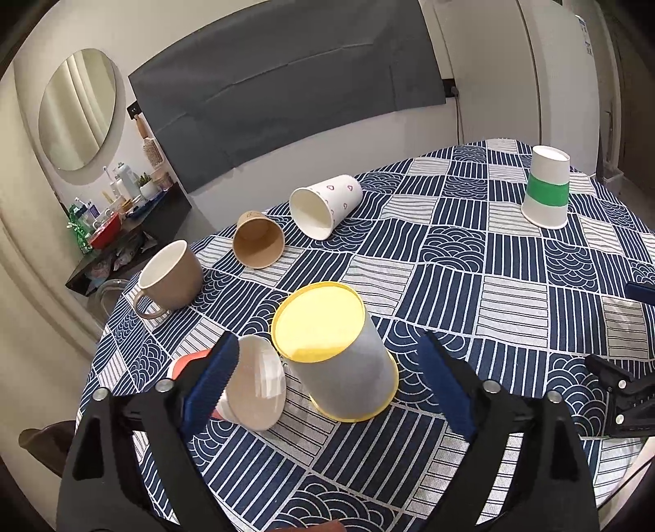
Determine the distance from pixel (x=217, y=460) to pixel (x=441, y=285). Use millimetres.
about 269 millimetres
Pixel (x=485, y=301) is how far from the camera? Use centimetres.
about 20 centimetres
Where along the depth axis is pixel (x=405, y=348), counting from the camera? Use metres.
about 0.20 metres
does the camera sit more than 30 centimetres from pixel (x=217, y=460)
no
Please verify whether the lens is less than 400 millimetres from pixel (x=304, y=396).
yes
